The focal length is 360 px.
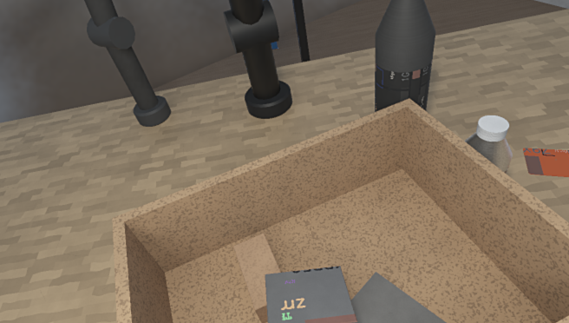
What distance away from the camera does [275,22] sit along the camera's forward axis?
0.591 metres

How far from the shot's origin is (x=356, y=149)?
1.594 feet

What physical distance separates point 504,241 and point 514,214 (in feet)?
0.156

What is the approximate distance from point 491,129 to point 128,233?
418 mm

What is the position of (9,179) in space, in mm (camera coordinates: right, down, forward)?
(-536, 34, 706)

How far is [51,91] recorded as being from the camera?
2.344 m

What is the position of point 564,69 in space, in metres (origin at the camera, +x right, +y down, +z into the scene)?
(0.512, -0.169, 0.659)

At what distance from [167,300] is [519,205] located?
0.409 m

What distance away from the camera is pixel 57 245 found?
564 millimetres

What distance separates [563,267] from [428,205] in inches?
7.12

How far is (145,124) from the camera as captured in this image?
29.32 inches

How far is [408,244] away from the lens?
18.13 inches

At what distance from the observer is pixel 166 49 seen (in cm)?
256.1

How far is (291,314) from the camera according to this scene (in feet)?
1.127

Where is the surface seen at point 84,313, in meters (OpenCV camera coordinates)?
(-0.260, 0.197, 0.473)

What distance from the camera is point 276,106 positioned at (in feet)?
2.237

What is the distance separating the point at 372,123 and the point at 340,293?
0.711 ft
